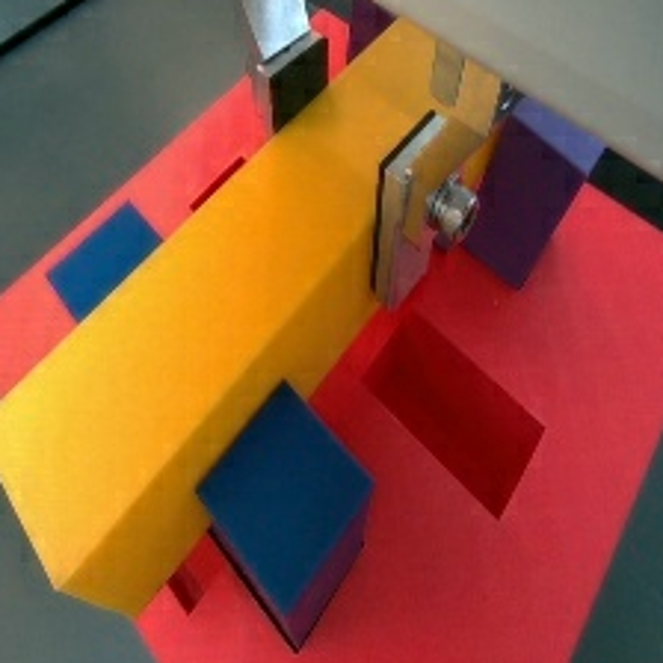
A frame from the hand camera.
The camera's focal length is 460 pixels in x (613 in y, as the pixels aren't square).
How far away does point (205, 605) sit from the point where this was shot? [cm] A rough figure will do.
~15 centimetres
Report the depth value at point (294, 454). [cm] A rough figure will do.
~11 centimetres
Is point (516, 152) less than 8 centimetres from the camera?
no
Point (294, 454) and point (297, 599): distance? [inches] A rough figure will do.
~1 inch
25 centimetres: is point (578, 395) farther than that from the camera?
no
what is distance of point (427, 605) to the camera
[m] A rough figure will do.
~0.15 metres
